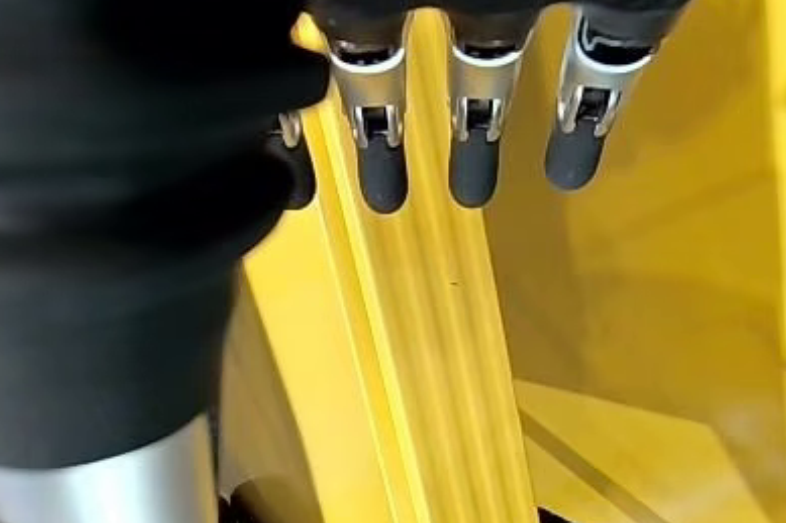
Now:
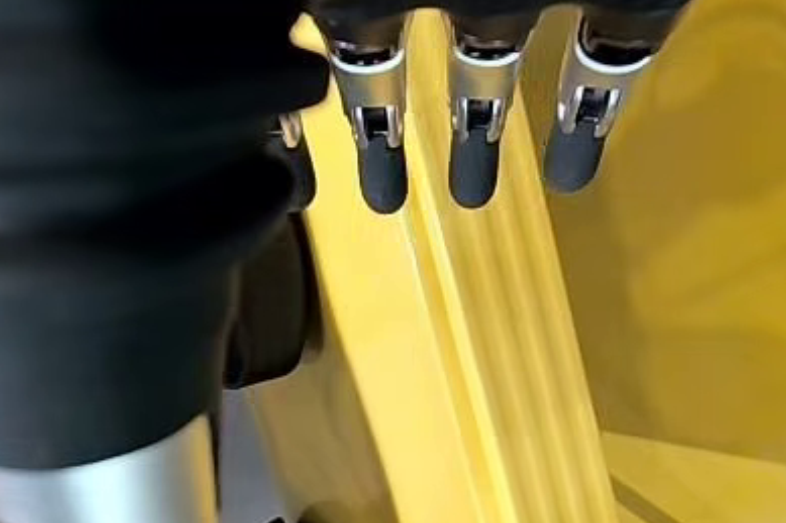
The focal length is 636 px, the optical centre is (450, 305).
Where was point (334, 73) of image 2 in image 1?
on the gripper
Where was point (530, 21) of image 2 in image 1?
on the gripper
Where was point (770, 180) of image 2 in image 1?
[715, 140]
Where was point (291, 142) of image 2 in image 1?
on the gripper
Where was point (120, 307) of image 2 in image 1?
on the gripper
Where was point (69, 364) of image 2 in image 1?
on the gripper
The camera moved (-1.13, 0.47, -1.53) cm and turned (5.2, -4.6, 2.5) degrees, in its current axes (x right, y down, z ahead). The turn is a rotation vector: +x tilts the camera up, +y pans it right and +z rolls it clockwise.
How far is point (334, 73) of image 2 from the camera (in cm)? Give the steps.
Same point in image 1: it moves with the camera, so can't triangulate
Depth ≈ 12.2 cm
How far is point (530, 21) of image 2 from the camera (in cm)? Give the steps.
Same point in image 1: it moves with the camera, so can't triangulate
Depth ≈ 10.7 cm
